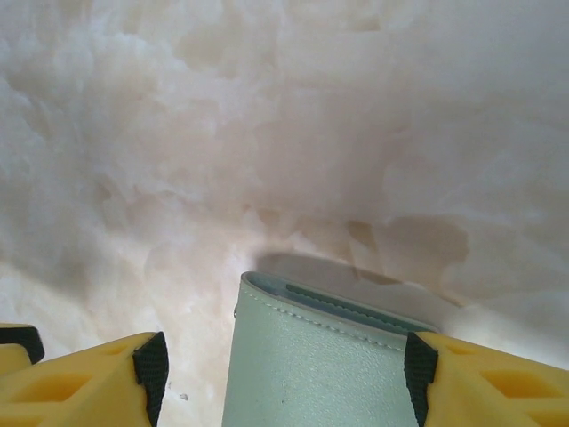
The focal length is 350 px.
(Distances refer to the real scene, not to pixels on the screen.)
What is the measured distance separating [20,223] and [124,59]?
12.7 cm

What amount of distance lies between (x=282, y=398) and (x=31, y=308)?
18.6cm

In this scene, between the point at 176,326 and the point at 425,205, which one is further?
the point at 176,326

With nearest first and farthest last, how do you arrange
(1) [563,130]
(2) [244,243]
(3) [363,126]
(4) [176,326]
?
1. (1) [563,130]
2. (3) [363,126]
3. (2) [244,243]
4. (4) [176,326]

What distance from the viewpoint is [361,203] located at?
12.3 cm

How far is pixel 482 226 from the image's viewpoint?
0.108 metres

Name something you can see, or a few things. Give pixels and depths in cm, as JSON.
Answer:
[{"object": "flat grey-green stitched card holder", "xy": [316, 360], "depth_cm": 11.5}]

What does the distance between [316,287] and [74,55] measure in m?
0.168

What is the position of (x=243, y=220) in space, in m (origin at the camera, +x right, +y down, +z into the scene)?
(-0.017, 0.001, 0.145)

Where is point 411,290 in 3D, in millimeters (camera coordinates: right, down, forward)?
(43, 25, 119)

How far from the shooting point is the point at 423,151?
4.43 inches

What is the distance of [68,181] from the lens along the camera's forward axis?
0.190m

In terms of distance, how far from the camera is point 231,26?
0.450 feet

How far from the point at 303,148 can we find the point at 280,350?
0.073 meters

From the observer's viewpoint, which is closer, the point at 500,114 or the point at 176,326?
the point at 500,114

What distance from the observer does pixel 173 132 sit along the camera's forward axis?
15.5 cm

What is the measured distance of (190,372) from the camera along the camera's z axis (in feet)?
0.546

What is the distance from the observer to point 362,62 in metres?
0.118
